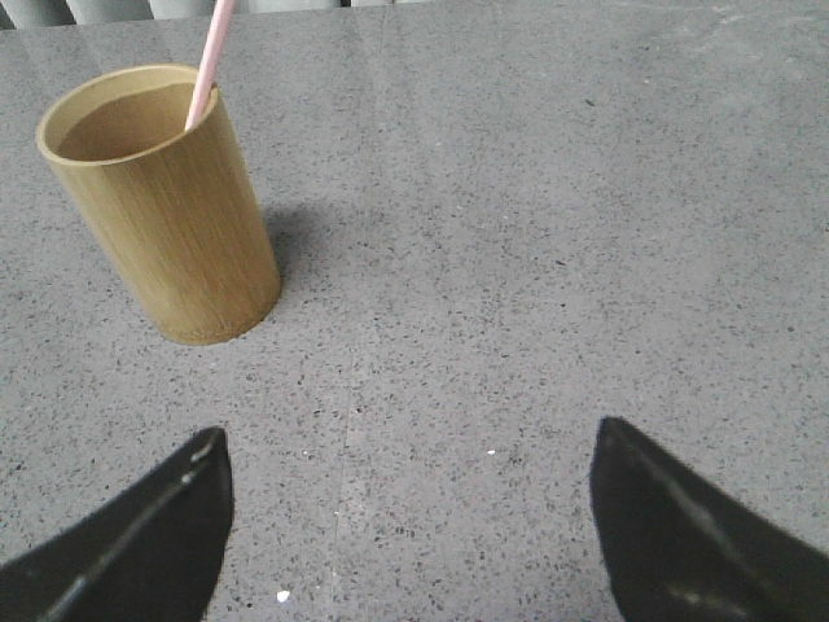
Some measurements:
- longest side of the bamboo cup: 6 in
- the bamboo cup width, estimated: 3 in
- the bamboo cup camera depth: 11 in
